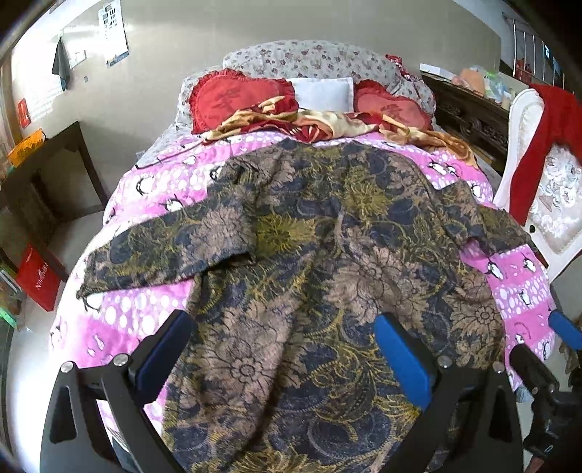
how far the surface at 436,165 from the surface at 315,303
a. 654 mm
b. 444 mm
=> b. 444 mm
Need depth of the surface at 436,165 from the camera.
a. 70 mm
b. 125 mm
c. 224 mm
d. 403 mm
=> d. 403 mm
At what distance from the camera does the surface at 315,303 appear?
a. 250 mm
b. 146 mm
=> a. 250 mm
